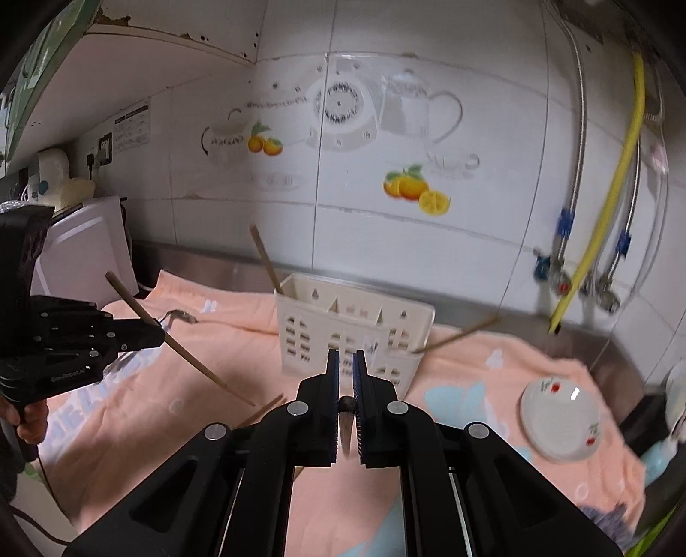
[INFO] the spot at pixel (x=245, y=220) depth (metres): 0.44
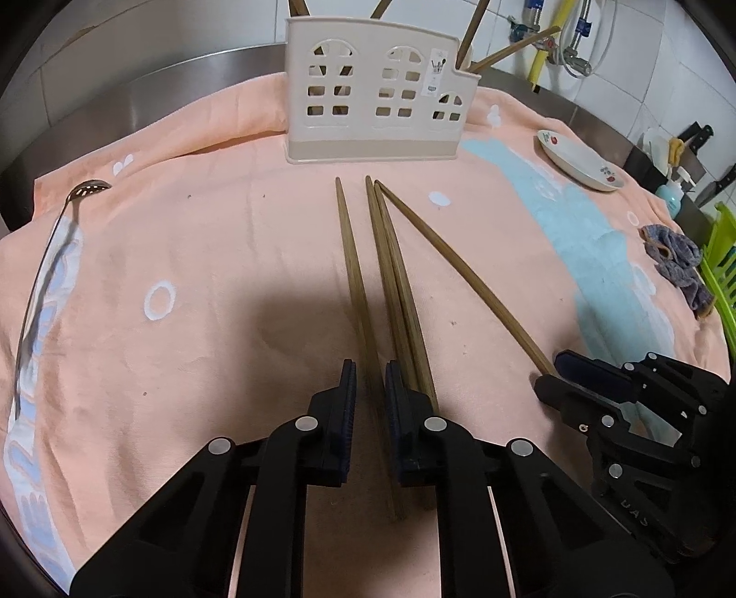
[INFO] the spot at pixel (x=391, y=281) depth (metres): 0.17
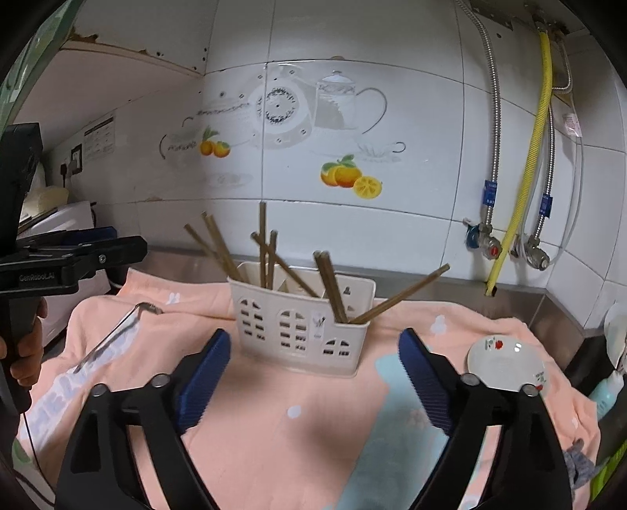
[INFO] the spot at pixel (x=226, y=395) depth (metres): 0.29
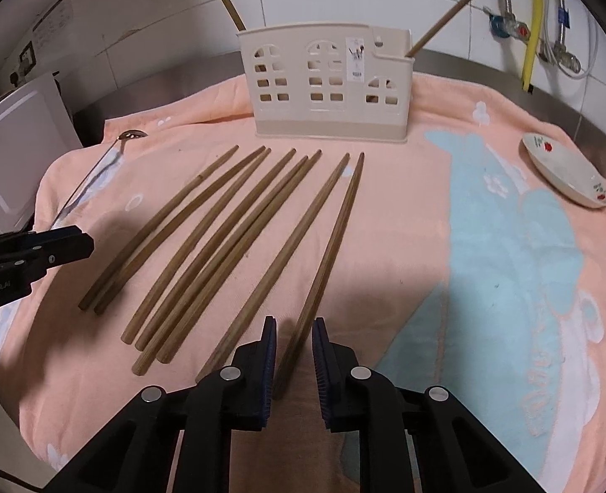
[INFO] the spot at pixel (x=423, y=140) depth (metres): 0.29
